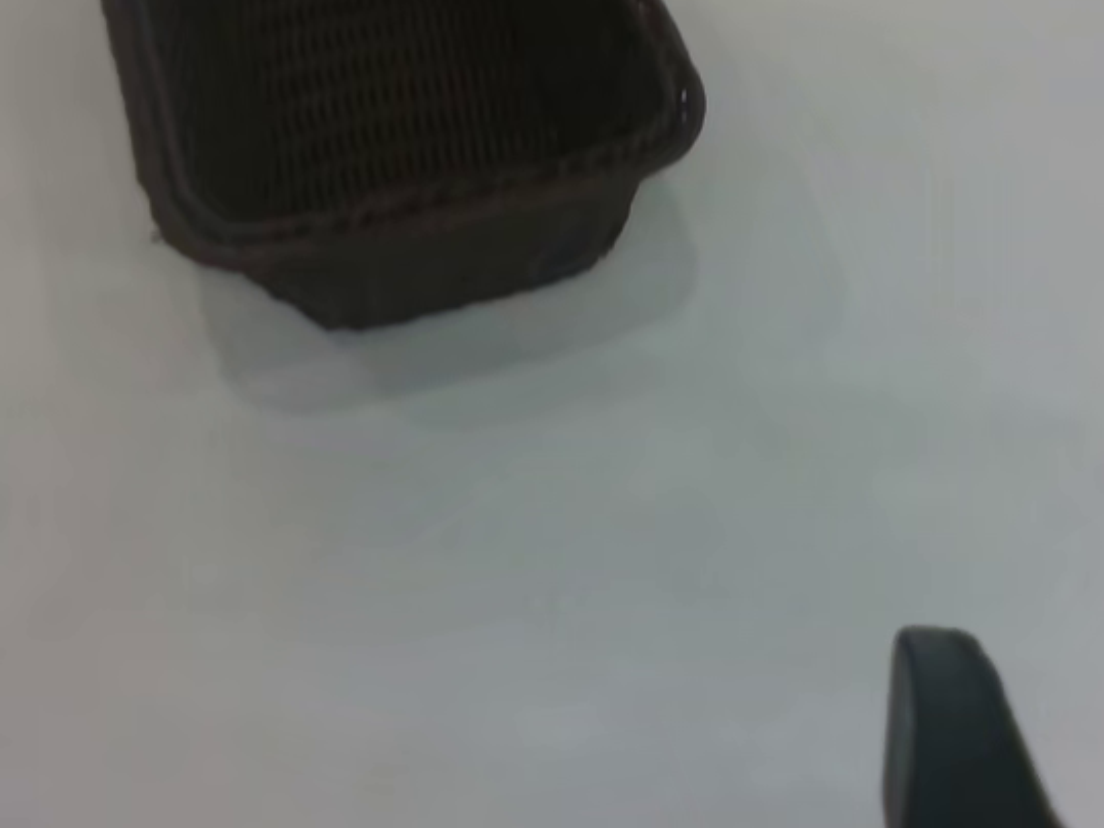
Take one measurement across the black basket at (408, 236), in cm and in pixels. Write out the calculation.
Real span ≈ 19.7 cm
Edges: (128, 117), (703, 117)
Span in the image = 703 - 128 = 575 px
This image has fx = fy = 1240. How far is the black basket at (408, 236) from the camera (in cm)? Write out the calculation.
Distance = focal length · real span / span in the image = 1240 · 19.7 / 575 = 42.5 cm
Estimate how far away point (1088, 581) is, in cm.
48.5
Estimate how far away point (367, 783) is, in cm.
42.6
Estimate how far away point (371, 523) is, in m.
0.47
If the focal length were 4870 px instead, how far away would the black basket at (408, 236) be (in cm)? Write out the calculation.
Distance = focal length · real span / span in the image = 4870 · 19.7 / 575 = 166.9 cm
